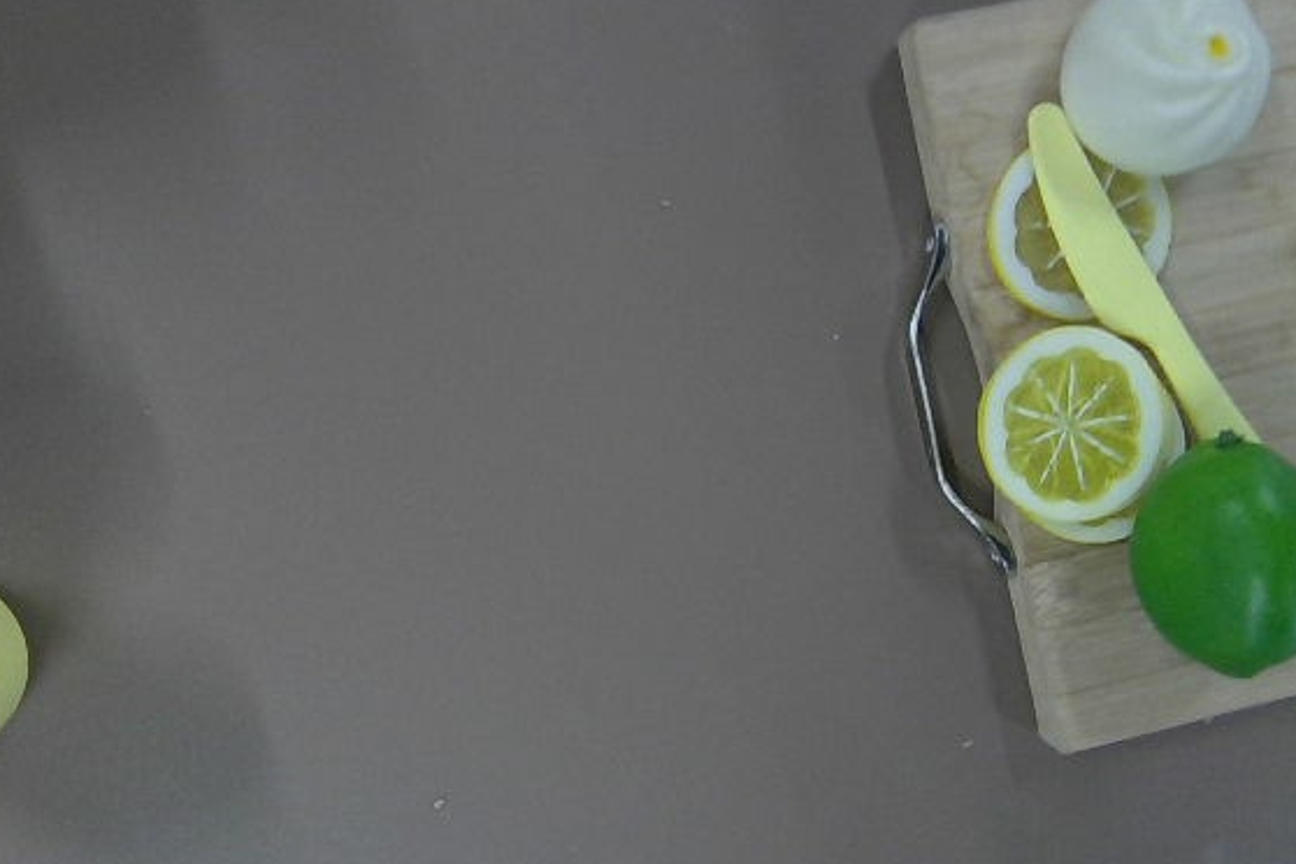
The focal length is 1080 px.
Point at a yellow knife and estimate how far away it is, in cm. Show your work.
Location: (1120, 289)
Edges: (1092, 306), (1150, 271)
Span in the image = √((1150 − 1092)² + (306 − 271)²) = 68 px
Actual span ≈ 2.1 cm
Distance = focal length × actual span / span in the image = 1080 × 2.1 / 68 = 33.4 cm
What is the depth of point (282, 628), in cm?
33.8
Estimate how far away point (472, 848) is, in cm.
34.7
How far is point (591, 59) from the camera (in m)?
0.335
